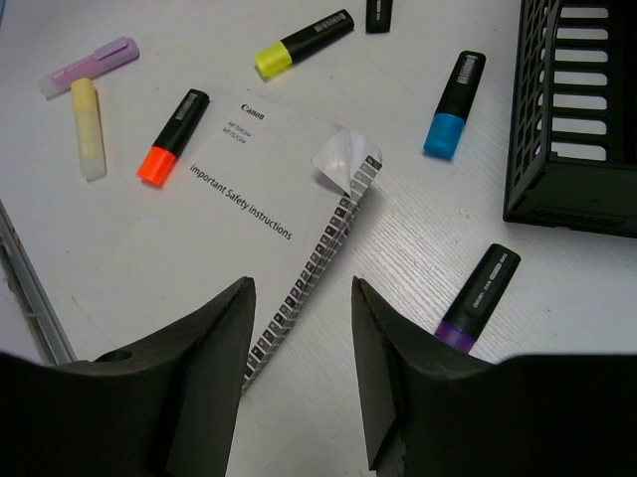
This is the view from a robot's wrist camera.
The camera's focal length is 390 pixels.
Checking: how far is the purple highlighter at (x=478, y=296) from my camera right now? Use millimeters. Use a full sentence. The range from the camera to the purple highlighter at (x=478, y=296) is 283 millimeters.
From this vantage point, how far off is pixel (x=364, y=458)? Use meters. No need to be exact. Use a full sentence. Measured from the camera, pixel (x=364, y=458) is 0.28 meters away.
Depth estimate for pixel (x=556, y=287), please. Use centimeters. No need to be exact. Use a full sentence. In camera coordinates, pixel (x=556, y=287) has a depth of 29 centimeters.
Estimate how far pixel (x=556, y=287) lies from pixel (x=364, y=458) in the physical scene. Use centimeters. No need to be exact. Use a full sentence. The direct distance between pixel (x=364, y=458) and pixel (x=556, y=287) works out to 19 centimeters.
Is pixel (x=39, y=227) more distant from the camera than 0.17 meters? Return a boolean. true
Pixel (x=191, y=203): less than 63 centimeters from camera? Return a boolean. true
